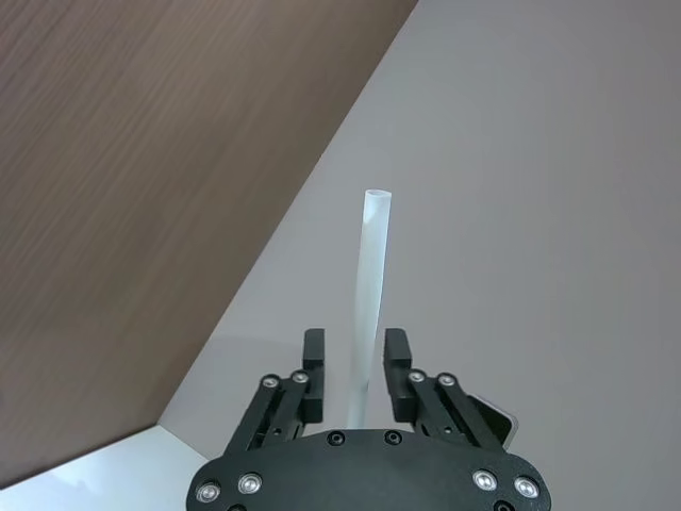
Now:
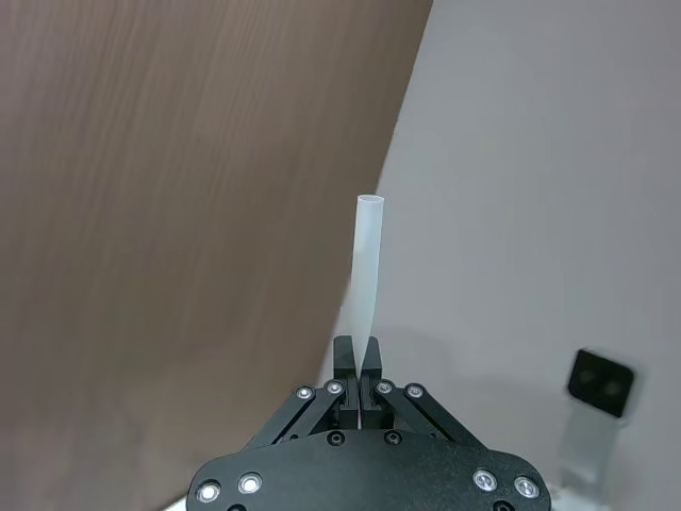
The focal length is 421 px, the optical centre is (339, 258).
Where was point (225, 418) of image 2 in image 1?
[64, 408]
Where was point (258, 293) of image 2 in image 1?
[145, 273]
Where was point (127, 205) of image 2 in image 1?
[19, 125]
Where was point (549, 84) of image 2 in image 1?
[472, 152]
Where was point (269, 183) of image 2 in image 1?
[193, 158]
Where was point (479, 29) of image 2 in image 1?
[425, 83]
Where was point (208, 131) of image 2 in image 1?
[144, 77]
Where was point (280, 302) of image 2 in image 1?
[166, 290]
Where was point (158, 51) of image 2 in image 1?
out of view
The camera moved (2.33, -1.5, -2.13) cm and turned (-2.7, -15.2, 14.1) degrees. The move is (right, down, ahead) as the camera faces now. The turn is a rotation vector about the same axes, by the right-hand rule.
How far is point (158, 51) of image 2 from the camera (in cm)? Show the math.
Match in image 1: out of view, so can't triangulate
Estimated depth ≈ 32.5 cm
